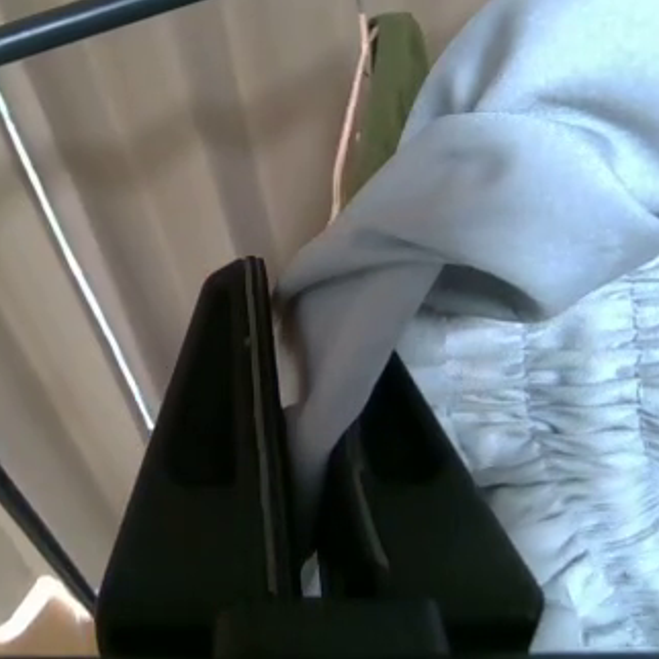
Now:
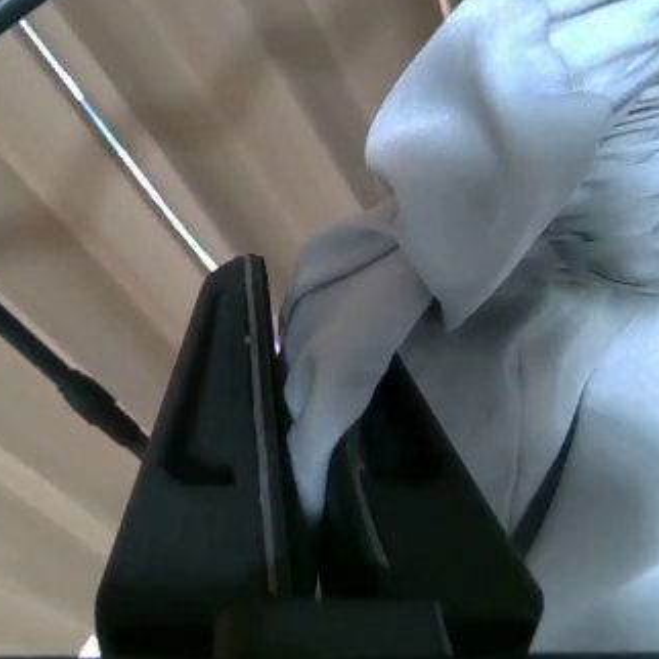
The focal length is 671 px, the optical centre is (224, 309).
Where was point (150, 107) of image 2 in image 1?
[72, 144]
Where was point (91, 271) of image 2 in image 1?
out of view
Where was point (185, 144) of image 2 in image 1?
[97, 185]
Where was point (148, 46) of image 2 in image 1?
[85, 88]
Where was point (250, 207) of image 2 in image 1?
[144, 256]
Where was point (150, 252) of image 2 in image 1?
[37, 278]
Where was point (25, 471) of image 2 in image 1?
out of view
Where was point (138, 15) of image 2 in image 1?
[82, 58]
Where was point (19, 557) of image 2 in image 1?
out of view
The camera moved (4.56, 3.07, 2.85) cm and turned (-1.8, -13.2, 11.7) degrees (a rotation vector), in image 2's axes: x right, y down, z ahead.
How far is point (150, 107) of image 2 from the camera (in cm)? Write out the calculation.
Match in image 1: (72, 144)
Lens distortion: small
Without the rotation = (72, 144) rotated by (1.8, 13.2, -11.7) degrees = (196, 145)
Parallax in x = 196 - 150 = 46 px
Pixels from centre = 196 - 224 = -28 px
Depth = (focal length * move right - pixels from centre * move ahead) / parallax = (671 * 4.56 - (-28) * 2.85) / 46 = (3059.76 - (-79.8)) / 46 = 3139.56 / 46 = 68.3 cm
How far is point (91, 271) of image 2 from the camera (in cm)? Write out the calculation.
Match in image 1: out of view, so can't triangulate
Estimated depth ≈ 77.6 cm
